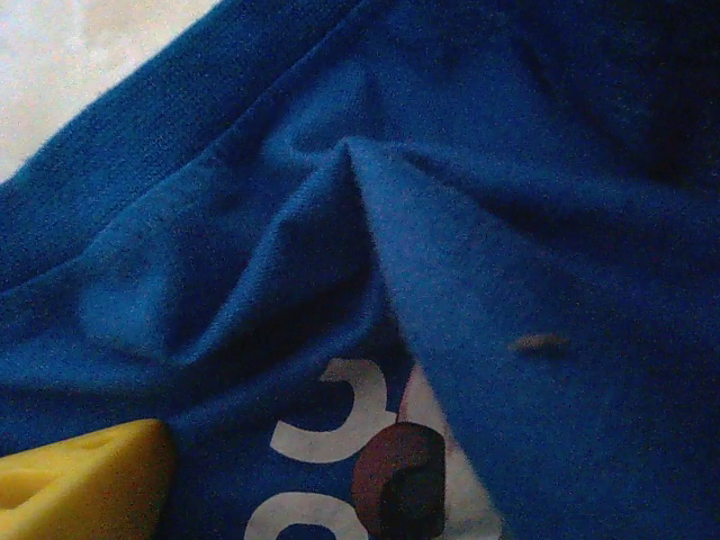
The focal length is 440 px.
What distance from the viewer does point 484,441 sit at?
0.06 meters

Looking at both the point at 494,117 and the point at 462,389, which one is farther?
the point at 494,117

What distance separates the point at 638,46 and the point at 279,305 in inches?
3.36

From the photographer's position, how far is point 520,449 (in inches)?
2.18

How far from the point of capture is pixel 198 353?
0.08 m

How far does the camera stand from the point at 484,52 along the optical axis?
0.09 m

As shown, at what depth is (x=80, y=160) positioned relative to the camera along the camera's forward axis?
8.3 centimetres

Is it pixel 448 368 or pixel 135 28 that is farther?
pixel 135 28

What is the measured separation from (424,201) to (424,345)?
0.02 meters

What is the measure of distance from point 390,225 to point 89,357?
2.60 inches

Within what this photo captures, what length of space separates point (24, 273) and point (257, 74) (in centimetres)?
5.9

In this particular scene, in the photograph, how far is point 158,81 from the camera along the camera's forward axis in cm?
8.2

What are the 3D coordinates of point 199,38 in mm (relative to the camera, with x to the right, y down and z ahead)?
(-30, -44, 82)

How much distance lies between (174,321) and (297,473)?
0.04 meters

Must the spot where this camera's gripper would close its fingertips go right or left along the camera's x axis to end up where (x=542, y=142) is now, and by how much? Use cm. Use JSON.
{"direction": "right", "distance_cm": 3.5}

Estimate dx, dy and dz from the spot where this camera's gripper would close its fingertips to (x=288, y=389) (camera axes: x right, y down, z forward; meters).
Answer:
(-0.014, -0.014, -0.010)

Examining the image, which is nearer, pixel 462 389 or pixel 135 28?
pixel 462 389

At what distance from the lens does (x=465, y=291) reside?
0.06m

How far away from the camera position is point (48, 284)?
85 millimetres

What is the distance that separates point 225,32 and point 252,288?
4.8cm

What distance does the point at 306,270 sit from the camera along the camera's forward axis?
0.08 meters

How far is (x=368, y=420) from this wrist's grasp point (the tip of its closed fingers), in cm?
1.0

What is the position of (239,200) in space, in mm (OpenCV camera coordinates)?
(-24, -15, 87)

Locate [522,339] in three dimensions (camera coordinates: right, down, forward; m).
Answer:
(0.021, 0.009, 0.058)
